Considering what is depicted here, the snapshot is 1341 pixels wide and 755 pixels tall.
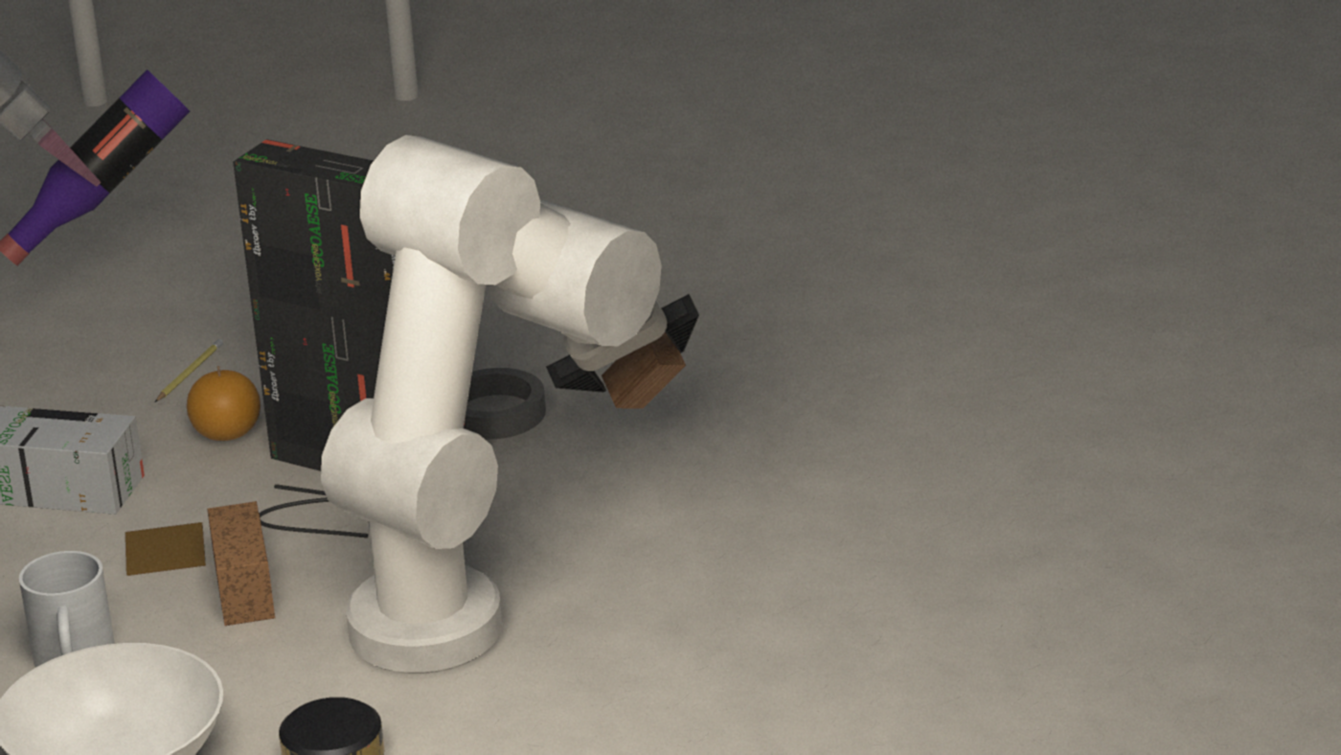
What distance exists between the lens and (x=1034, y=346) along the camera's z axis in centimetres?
324.2

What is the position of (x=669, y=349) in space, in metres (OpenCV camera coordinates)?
(-0.001, -0.026, 2.970)

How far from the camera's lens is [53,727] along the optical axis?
2.71 m

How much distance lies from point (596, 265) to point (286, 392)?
0.49 m

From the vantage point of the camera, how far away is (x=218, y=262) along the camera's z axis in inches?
137.88

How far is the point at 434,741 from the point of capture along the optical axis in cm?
269.3

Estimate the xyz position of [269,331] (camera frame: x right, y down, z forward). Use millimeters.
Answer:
(-378, -43, 3043)

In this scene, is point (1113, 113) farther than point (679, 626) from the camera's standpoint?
Yes

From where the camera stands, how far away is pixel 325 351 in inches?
118.84

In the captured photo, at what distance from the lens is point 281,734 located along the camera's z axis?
2.65m

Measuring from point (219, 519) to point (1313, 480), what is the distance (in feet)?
3.30

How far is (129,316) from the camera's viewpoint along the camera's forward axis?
11.153ft

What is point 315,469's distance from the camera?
3097mm

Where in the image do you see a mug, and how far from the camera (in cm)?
(65,605), 276.8 cm

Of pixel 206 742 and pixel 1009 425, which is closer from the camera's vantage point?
pixel 206 742

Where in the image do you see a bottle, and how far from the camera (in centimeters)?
(103, 159), 319.9 centimeters

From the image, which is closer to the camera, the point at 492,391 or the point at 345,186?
the point at 345,186

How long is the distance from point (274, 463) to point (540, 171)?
67.8 centimetres

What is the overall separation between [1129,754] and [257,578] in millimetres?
781
